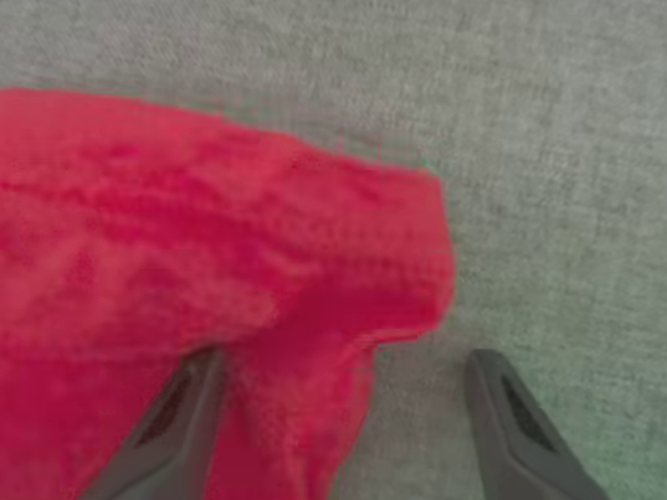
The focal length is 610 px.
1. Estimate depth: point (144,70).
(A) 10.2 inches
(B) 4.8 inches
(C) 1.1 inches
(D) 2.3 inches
(B)
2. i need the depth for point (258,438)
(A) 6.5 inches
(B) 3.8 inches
(B)
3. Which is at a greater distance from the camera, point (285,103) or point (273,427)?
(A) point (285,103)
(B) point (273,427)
(A)
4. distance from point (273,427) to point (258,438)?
0.1 inches
